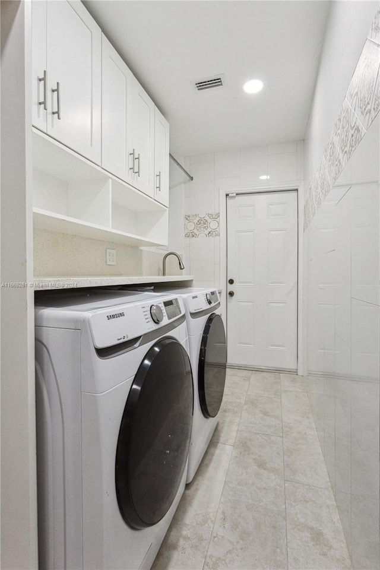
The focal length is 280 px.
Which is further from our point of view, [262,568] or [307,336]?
[307,336]

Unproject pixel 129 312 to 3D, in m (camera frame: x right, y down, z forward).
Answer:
(-0.18, 0.08, 0.81)

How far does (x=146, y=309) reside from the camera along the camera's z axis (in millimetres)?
892

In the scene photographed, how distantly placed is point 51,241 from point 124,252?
30.4 inches

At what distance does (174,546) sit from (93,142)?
1.85 metres

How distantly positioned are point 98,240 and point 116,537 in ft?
5.38

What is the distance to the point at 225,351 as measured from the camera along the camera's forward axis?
1.81 meters

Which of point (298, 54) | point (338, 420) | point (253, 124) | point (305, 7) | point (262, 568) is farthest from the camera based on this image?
point (253, 124)

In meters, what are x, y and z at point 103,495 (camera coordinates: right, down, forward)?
(-0.21, 0.50, 0.67)

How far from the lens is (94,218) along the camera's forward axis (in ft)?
5.36

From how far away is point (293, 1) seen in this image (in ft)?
4.65

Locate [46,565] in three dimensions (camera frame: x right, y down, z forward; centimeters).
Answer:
(-38, 74, 74)

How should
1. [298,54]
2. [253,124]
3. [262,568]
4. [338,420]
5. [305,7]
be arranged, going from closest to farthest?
[262,568] → [338,420] → [305,7] → [298,54] → [253,124]

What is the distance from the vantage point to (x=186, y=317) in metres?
1.25

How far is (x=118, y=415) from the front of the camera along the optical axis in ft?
2.35

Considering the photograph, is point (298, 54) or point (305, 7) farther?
point (298, 54)

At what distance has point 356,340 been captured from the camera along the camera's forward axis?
94 cm

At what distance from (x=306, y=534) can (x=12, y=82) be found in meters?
1.82

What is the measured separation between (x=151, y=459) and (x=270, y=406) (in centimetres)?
164

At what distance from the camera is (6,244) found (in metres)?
0.72

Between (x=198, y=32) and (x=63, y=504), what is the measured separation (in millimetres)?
2202

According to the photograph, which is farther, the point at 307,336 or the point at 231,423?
the point at 307,336

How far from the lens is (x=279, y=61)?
1.81m
